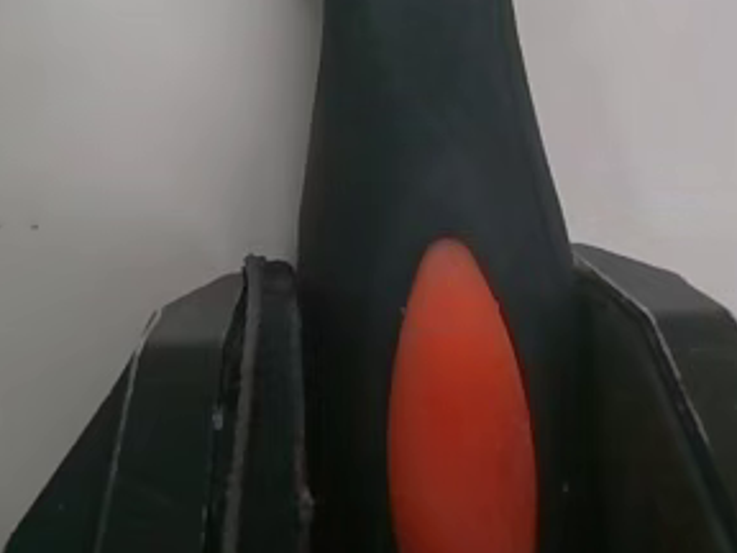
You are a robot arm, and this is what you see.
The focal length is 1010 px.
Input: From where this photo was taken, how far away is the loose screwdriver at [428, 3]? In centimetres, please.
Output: 8.7 centimetres
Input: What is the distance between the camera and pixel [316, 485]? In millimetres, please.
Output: 81 millimetres
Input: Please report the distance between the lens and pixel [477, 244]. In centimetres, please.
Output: 8.1 centimetres
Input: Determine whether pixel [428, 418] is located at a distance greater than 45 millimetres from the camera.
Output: yes
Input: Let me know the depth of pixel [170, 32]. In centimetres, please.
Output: 10.5 centimetres
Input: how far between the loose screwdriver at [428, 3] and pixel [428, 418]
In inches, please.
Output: 1.4 inches
